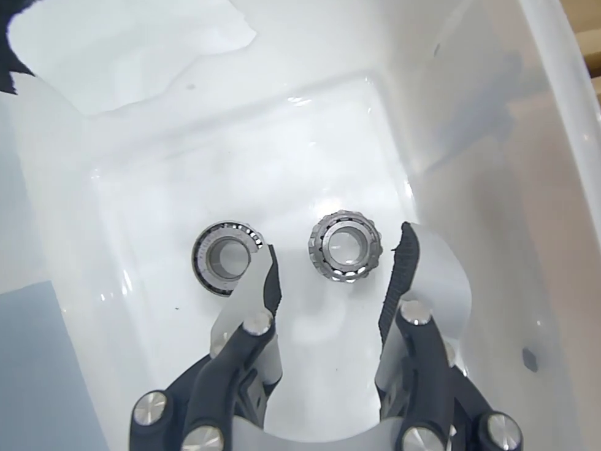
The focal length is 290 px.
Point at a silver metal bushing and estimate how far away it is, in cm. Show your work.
Location: (345, 249)
Edge pixels: (320, 271), (371, 220)
Size in pixels = sqrt((371 - 320)^2 + (271 - 220)^2) = 72 px
Physical size: about 3.6 cm
Distance from the camera = focal length * physical size / size in pixels = 290 * 3.6 / 72 = 14.5 cm
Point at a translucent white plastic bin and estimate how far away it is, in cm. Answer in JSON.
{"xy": [413, 78], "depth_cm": 13.0}
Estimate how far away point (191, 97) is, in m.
0.161
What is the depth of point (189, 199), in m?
0.161
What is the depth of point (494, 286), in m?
0.119
